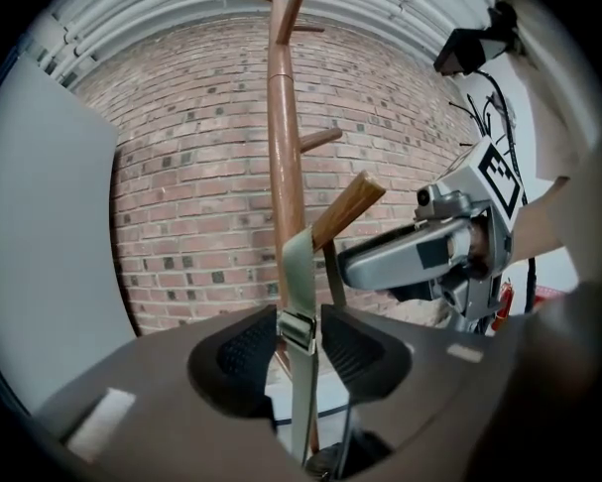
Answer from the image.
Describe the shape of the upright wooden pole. It is long, straight and cylindrical.
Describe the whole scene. A gripper's dark fingers are at a strap with a metal buckle, which hangs from a peg on a wooden stand. Another gripper with a black-and-white square marker is on the right. A brick wall fills the background, with white pipes running along the top.
Tell me how far into the scene the low peg located at (350, 209) sits, measured from the camera. Measure in mm. Leave out the unit. 91
How far back from the spot at (187, 178) is the spot at (384, 121) along the optical axis? Measure in mm. Leave out the unit. 106
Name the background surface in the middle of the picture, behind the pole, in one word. Wall
Taking depth into account, what's the distance between the spot at (254, 207) and the low peg located at (350, 209)? Measure in mm. Leave out the unit. 410
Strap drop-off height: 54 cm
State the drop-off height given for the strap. The strap's drop-off height is 54 cm.
